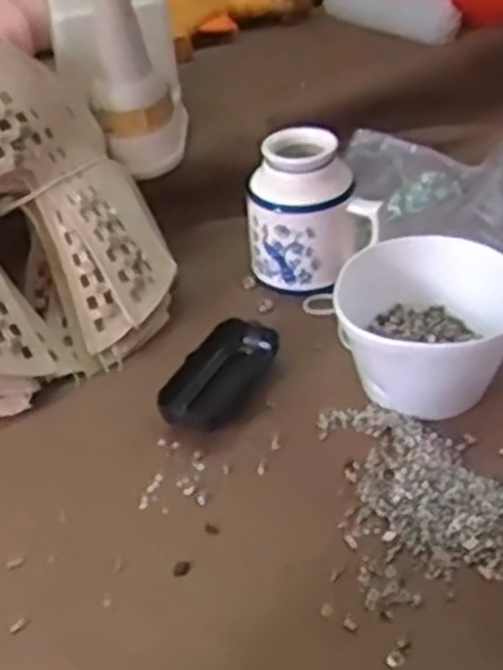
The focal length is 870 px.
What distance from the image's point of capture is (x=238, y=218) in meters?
0.767

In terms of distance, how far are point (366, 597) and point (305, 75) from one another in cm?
57.7

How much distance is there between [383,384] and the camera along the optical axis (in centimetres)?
60.2

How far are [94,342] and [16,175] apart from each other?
0.138m

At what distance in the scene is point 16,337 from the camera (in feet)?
2.088

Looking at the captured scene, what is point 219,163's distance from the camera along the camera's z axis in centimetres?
78.6

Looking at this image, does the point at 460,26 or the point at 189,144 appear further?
the point at 460,26

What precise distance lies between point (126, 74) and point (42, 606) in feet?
1.388

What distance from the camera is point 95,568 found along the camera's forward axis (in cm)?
52.4

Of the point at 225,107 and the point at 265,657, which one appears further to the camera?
the point at 225,107

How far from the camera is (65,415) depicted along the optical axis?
0.635 meters

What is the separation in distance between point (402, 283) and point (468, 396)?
0.111 meters

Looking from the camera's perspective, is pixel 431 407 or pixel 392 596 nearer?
pixel 392 596

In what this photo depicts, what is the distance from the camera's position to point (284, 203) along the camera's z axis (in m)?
0.703

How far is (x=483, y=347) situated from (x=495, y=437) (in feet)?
0.246

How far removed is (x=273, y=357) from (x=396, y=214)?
200 millimetres

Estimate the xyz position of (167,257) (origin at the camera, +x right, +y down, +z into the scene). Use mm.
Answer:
(-69, -63, 729)

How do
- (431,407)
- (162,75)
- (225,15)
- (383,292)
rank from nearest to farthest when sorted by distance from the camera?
(431,407), (383,292), (162,75), (225,15)

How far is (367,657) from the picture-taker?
1.541 feet

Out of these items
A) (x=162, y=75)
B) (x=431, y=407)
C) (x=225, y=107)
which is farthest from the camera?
(x=225, y=107)

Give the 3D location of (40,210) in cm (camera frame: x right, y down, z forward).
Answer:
(-16.5, -9.6, 69.3)

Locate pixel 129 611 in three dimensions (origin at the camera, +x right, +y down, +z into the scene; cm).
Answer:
(-7.2, 16.3, 50.1)

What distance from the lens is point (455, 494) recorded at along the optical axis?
0.548 meters
